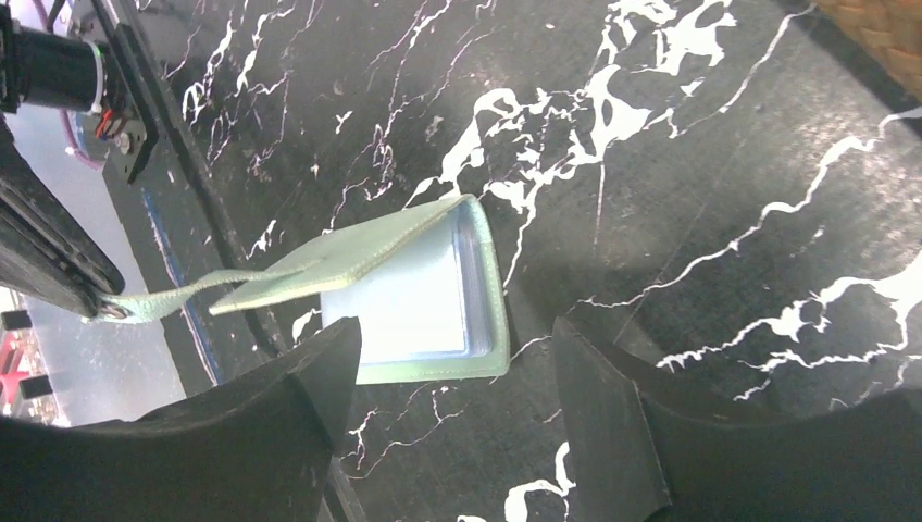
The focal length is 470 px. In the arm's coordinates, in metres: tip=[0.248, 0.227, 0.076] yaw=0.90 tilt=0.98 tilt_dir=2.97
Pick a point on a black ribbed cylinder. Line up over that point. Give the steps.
Black ribbed cylinder: pixel (55, 62)
Where the gripper would land: (528, 300)
Gap right in the image ≈ -0.406 m
Gap up in the image ≈ 0.174 m
Image right, in the arm's axes = (cos(yaw), sin(yaw)) = (cos(0.90), sin(0.90)) = (0.622, 0.783)
Image up, in the arm's axes = (-sin(yaw), cos(yaw)) = (-0.783, 0.622)
Move = gap right × image right + gap up × image up = -0.406 × (0.622, 0.783) + 0.174 × (-0.783, 0.622) = (-0.389, -0.210) m
Target = tip + move = (0.248, 0.227) + (-0.389, -0.210) = (-0.141, 0.017) m
Distance to move = √((-0.389)² + (-0.210)²) = 0.442 m
Lined up before moving (within 0.02 m)? 0.442 ≥ 0.02, so no
